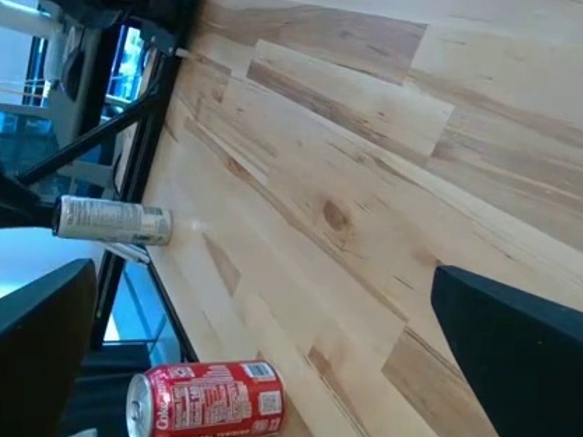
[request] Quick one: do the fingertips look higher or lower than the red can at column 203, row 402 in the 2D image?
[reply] Higher.
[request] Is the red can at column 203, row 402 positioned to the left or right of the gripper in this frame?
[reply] Left.
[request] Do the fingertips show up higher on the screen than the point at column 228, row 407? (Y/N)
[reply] Y.
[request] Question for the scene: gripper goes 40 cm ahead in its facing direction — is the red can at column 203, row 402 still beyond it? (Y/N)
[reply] N.
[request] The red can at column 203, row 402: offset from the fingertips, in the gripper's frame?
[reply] Left: 3.2 cm / down: 21.0 cm / forward: 17.7 cm.
